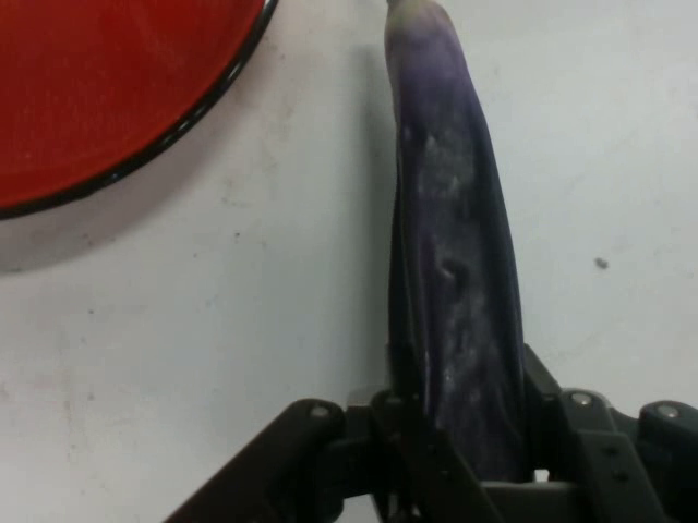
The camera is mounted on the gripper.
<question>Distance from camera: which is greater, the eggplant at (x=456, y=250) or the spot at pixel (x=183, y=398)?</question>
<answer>spot at pixel (x=183, y=398)</answer>
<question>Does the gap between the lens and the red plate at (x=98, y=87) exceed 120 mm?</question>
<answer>yes</answer>
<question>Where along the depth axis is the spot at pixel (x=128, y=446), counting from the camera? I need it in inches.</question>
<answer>9.7</answer>
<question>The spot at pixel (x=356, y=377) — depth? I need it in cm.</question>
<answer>24.5</answer>
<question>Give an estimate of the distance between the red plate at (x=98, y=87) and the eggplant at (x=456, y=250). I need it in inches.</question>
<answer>6.6</answer>
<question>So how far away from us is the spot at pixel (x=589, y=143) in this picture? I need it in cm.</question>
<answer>25.3</answer>
